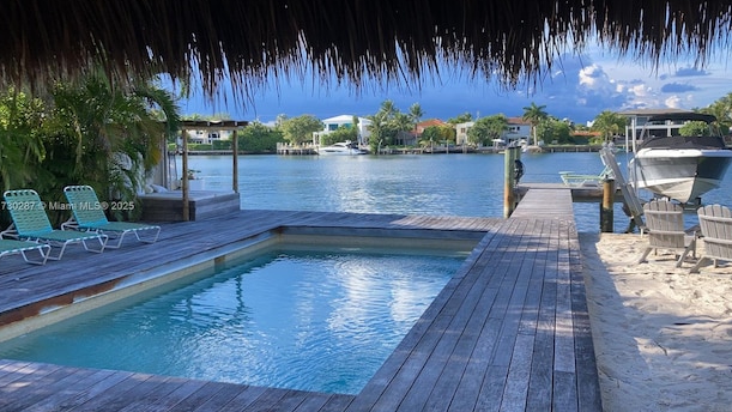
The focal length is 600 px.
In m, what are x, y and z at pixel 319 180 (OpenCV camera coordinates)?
(-2.93, -1.61, 37.78)

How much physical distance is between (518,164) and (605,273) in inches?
327

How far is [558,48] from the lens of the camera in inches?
75.5

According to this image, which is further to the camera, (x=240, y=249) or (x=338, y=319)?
(x=240, y=249)

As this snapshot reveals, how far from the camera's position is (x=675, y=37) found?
1.79 metres

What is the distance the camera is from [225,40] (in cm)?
200

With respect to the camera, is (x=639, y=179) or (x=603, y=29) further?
(x=639, y=179)

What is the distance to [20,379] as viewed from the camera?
365 cm

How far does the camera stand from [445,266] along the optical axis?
9205 mm

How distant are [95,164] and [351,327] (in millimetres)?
6217

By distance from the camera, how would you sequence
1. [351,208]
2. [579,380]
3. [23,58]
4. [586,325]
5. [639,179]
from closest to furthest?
[23,58] < [579,380] < [586,325] < [639,179] < [351,208]

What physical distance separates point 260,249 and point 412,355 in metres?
6.59

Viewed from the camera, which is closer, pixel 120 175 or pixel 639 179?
pixel 120 175

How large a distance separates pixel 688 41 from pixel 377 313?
213 inches

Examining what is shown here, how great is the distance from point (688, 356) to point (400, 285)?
3916 mm

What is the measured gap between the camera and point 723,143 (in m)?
13.3

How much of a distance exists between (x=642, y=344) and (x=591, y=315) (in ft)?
2.54

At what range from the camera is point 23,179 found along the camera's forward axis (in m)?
8.86

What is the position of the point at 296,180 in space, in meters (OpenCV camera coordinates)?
(-4.42, -1.64, 38.40)

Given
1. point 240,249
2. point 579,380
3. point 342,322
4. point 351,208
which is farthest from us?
point 351,208

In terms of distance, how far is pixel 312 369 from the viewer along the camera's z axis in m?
5.23

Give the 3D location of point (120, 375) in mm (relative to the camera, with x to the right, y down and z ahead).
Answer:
(-1511, 1043, 3708)

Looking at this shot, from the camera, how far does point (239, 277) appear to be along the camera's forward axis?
848 cm
